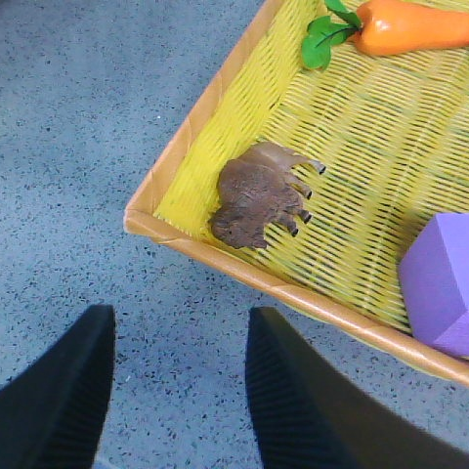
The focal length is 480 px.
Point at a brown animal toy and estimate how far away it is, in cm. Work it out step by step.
Position in the image: (261, 192)
Endpoints: (218, 185), (307, 211)
Size in pixels = √((307 - 218)² + (211 - 185)²) = 93 px
True size ≈ 5.6 cm
Distance = focal length · true size / size in pixels = 480 · 5.6 / 93 = 28.9 cm
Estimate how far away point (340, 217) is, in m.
0.325
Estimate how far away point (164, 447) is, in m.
0.260
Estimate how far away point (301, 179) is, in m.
0.334
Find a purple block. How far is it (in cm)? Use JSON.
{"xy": [448, 269], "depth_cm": 24.8}
